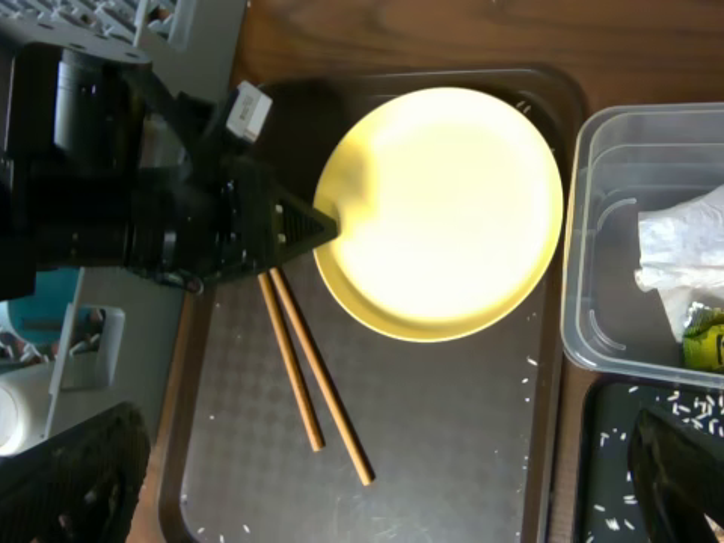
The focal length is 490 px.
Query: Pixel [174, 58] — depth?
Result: Roughly 40.4 cm.
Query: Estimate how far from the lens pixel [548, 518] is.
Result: That's 30.4 cm.
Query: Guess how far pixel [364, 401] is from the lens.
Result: Close to 36.5 cm.
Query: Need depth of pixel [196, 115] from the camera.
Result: It's roughly 31.3 cm from the lens.
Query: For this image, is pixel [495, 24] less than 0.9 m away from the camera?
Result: yes
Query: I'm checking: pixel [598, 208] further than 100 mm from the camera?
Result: yes
